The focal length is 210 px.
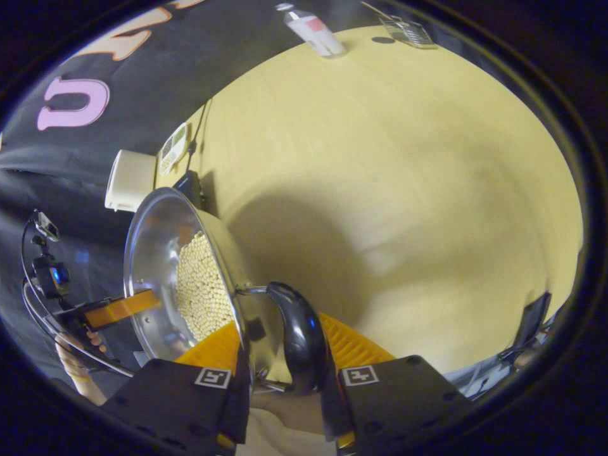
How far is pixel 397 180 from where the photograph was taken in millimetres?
215

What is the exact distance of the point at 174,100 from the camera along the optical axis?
382mm

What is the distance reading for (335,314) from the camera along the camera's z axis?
0.236 m

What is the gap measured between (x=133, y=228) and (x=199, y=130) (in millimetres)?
386

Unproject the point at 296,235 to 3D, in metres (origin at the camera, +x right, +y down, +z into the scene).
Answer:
(-0.010, 0.011, 0.271)

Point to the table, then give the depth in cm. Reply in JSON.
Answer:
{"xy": [382, 190], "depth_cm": 22.2}

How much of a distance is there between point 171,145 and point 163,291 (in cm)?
51.8

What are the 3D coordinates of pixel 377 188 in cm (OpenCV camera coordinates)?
(8.8, -5.3, 22.4)

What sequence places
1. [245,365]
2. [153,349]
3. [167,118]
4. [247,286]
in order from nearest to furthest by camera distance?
[245,365], [247,286], [153,349], [167,118]

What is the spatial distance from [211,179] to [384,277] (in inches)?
14.71

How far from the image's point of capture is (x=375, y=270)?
21.9 cm

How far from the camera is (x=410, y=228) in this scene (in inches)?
8.05

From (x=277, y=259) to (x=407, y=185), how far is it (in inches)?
8.10

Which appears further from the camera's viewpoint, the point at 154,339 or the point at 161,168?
the point at 161,168

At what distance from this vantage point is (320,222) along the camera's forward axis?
0.256 metres

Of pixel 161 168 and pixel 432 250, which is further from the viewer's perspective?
pixel 161 168

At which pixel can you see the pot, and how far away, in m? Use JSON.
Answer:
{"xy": [154, 253], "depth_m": 0.231}

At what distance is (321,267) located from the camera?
9.89 inches

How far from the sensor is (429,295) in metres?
0.186
